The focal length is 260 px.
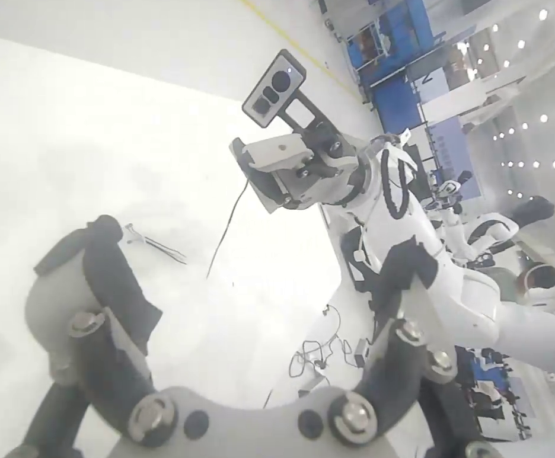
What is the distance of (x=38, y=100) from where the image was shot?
0.973ft

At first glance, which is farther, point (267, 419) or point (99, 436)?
point (99, 436)

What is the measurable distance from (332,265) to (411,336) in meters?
0.815

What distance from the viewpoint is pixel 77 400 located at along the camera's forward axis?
0.070m

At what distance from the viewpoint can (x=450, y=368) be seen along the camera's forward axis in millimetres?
77

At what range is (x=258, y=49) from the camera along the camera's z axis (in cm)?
246.1

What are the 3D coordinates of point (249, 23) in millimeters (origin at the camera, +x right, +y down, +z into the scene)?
(-271, -1856, 2439)

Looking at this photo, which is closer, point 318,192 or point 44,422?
point 44,422

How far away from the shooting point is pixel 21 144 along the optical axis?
0.885ft

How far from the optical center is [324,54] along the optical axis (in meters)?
4.291

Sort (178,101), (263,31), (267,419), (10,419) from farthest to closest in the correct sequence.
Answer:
(263,31)
(178,101)
(10,419)
(267,419)

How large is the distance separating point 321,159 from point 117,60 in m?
1.445

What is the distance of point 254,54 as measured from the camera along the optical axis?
2366mm

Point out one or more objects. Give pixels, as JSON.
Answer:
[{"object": "zip tie", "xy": [227, 228]}]

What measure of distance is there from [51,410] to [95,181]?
329 millimetres

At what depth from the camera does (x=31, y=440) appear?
0.061 m

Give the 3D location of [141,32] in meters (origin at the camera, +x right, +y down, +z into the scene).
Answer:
(-0.718, -1.021, 1.364)
